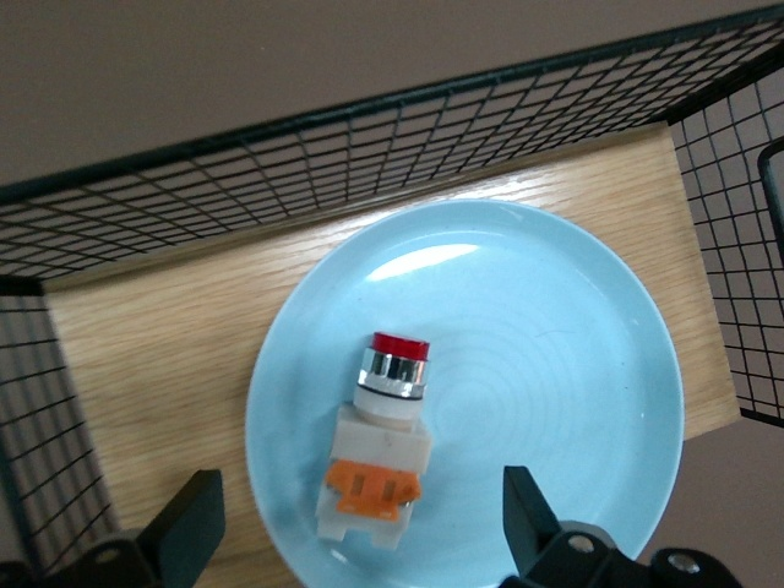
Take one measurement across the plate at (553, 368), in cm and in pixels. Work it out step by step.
Physical size ~ 19.3 cm
Edge pixels: (249, 393), (682, 393)
Size in pixels = 682 - 249 = 433 px
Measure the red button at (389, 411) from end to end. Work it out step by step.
Physical size ~ 7.9 cm
Edge pixels: (361, 530), (407, 338)
Size in pixels = sqrt((407 - 361)**2 + (530 - 338)**2) = 197 px
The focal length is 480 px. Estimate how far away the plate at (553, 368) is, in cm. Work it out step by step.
Depth = focal length * physical size / size in pixels = 480 * 19.3 / 433 = 21.4 cm
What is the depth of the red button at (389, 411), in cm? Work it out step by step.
Depth = focal length * physical size / size in pixels = 480 * 7.9 / 197 = 19.2 cm
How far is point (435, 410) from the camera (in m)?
0.216
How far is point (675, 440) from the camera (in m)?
0.216
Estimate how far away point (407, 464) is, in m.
0.189
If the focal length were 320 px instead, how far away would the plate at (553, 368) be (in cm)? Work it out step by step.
Depth = focal length * physical size / size in pixels = 320 * 19.3 / 433 = 14.3 cm
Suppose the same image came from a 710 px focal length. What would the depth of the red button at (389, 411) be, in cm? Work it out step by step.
Depth = focal length * physical size / size in pixels = 710 * 7.9 / 197 = 28.5 cm
